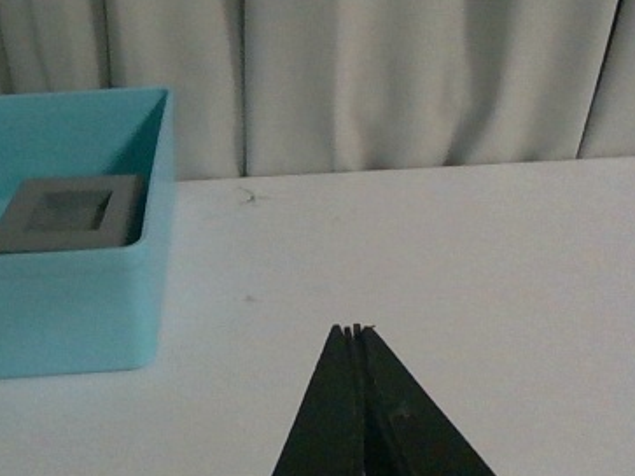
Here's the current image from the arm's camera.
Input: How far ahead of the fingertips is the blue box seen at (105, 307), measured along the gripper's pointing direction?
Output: 0.248 metres.
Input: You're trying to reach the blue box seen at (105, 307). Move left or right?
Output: Left.
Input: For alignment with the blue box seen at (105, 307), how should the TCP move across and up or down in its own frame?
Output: 0.106 metres left, then 0.202 metres down.
